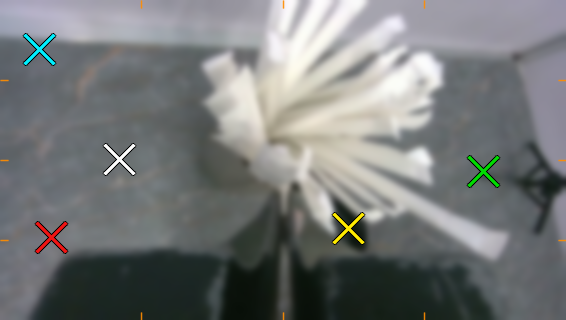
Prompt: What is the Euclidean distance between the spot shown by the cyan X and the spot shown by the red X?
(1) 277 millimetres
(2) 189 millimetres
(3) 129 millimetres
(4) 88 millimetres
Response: 2

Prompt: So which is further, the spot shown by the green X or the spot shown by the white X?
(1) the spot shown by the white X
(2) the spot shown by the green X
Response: 2

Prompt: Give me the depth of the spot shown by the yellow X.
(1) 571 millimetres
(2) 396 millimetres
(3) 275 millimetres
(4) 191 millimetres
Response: 2

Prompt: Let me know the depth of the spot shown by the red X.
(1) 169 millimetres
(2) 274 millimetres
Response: 2

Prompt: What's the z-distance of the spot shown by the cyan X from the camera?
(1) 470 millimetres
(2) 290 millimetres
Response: 2

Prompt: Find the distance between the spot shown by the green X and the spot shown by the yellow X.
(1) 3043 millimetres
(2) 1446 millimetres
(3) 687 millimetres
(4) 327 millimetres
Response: 4

